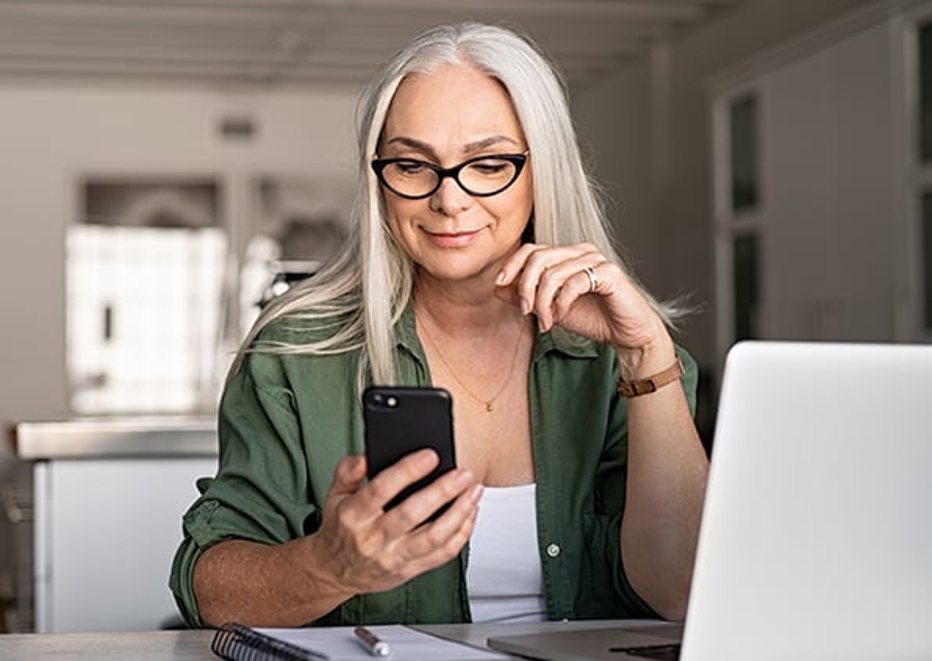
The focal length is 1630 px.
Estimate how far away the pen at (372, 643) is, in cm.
135.8
